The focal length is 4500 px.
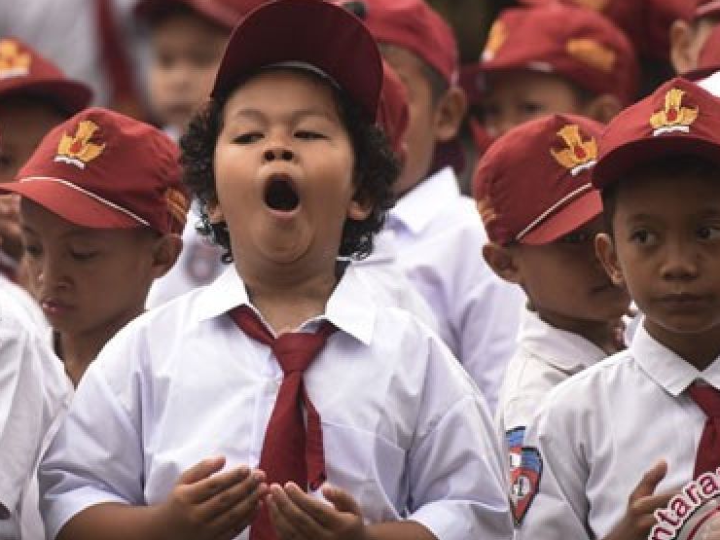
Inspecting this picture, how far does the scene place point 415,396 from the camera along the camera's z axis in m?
8.65

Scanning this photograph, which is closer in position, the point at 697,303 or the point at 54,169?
the point at 697,303

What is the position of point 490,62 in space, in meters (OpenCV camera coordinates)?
(0.39, -0.61, 13.31)

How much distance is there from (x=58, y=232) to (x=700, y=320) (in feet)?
7.28

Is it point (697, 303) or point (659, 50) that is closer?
point (697, 303)

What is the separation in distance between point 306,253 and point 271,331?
0.18m

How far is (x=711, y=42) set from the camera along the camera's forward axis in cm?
1174

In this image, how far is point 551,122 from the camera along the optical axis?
416 inches

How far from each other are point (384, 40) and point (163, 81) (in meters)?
4.90

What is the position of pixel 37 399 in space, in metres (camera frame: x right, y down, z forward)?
(-0.65, 0.26, 9.07)

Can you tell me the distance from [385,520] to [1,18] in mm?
12856

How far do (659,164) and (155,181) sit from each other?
6.92 feet

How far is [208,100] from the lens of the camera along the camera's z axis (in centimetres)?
928

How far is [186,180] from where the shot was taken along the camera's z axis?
31.2 ft

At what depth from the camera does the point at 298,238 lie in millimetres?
8726

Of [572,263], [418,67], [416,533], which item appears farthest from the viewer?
[418,67]

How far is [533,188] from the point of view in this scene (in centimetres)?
1037

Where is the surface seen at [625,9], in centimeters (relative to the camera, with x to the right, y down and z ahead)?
(87, -86, 1479)

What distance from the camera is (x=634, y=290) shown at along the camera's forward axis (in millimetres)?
8635

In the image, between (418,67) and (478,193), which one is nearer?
(478,193)

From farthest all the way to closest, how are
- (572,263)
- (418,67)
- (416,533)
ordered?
1. (418,67)
2. (572,263)
3. (416,533)

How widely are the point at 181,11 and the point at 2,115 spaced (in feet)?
16.3

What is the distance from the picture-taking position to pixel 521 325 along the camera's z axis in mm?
10586
